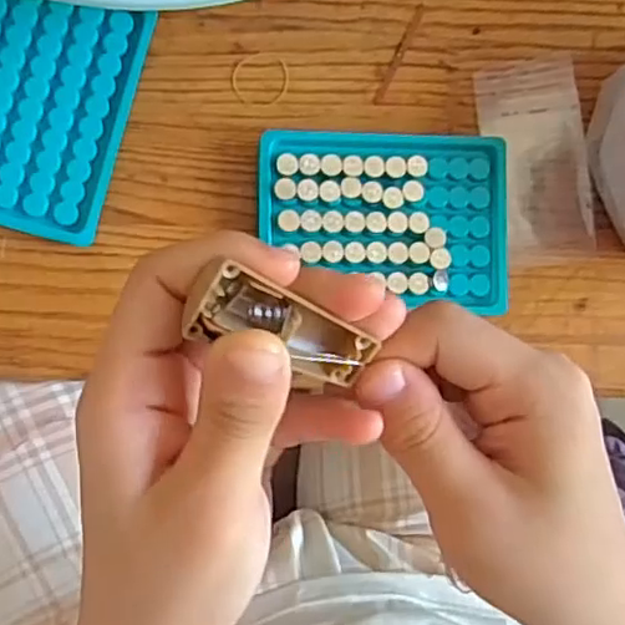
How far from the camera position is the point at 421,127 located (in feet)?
1.385

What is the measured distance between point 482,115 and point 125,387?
0.312 metres

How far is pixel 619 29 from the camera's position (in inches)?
17.13

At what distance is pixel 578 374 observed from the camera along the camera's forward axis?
202mm

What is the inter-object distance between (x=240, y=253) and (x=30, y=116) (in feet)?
0.856

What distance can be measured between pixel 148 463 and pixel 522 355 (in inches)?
3.93

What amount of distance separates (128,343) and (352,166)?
240 millimetres

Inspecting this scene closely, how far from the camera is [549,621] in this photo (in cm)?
20.7

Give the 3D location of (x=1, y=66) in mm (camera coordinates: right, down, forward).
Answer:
(-159, -125, 382)

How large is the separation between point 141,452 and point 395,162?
26.0 cm

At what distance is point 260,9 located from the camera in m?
0.411

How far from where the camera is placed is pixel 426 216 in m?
0.399

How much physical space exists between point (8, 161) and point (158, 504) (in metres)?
0.266

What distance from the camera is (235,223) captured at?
1.333 ft

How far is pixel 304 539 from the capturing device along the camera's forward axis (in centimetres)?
44.9

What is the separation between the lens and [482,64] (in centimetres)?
42.7

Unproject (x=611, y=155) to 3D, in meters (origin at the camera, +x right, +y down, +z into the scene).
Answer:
(0.153, -0.081, 0.391)

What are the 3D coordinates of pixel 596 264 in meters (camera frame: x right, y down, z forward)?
(0.161, -0.027, 0.432)
